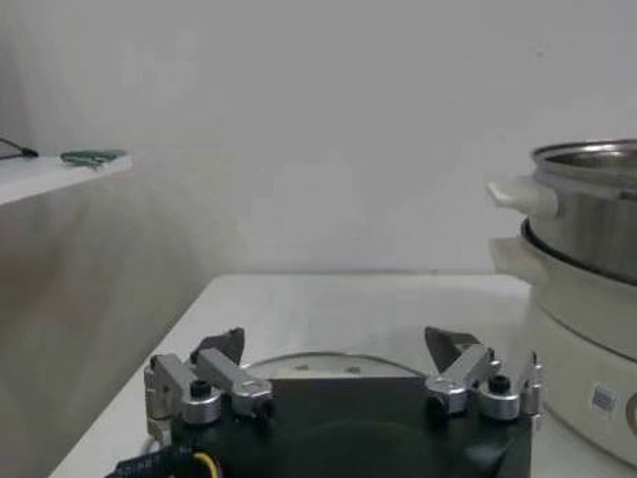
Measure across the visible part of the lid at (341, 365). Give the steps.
Actual size ≈ 16.5 cm
Edges: (248, 365), (400, 365)
Apparent size = 400 - 248 = 152 px
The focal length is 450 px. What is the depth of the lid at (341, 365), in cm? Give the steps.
Depth = focal length * actual size / apparent size = 450 * 16.5 / 152 = 48.8 cm
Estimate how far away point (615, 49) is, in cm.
60.5
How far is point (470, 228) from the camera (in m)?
0.703
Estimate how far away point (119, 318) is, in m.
0.830
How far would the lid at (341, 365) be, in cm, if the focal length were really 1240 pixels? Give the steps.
Depth = focal length * actual size / apparent size = 1240 * 16.5 / 152 = 134.6 cm
